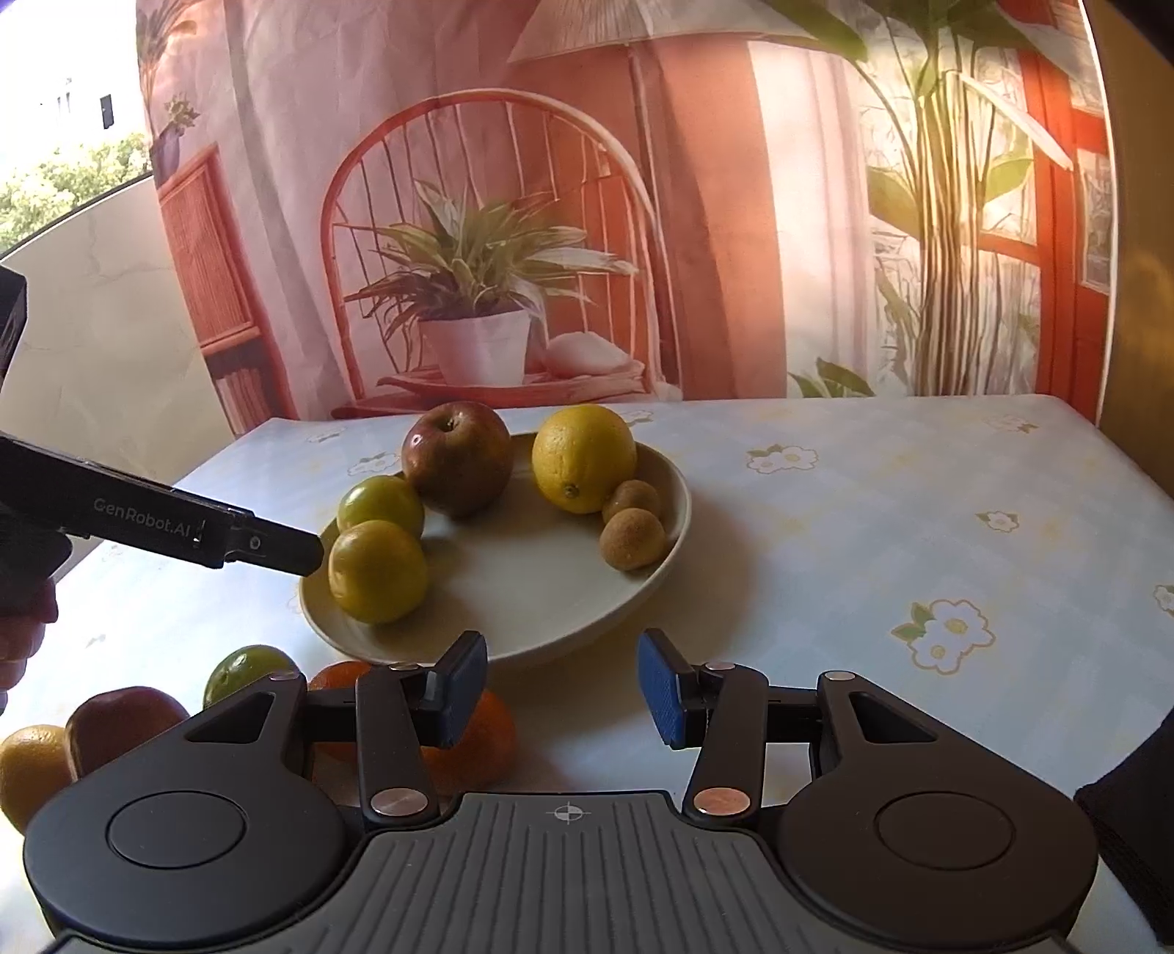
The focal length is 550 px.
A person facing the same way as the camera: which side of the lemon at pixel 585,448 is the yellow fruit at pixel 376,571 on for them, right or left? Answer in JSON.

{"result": "left"}

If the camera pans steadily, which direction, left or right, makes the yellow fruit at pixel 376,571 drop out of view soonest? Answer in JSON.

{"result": "right"}

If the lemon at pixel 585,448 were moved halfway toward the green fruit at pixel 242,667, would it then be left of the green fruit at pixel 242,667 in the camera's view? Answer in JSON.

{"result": "no"}

